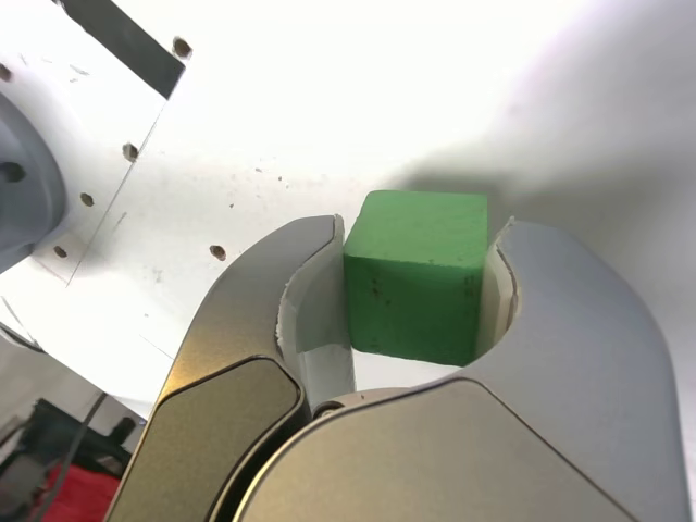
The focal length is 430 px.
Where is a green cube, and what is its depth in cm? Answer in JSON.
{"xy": [419, 273], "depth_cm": 10.9}
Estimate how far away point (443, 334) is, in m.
0.115
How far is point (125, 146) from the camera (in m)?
0.213
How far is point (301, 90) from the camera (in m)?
0.174
